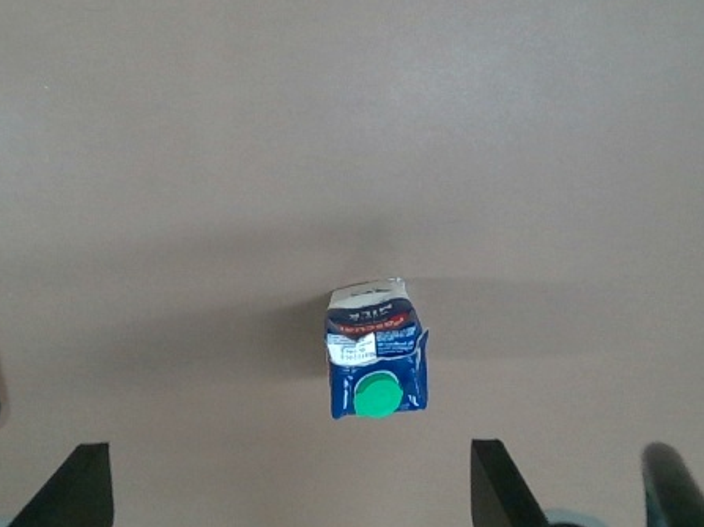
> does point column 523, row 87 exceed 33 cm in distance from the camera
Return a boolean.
true
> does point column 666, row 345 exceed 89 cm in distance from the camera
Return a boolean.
false
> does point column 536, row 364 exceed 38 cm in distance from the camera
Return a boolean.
true
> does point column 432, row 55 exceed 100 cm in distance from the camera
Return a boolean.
false
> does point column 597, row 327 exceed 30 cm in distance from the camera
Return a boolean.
true
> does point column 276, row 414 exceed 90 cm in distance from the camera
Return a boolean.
false
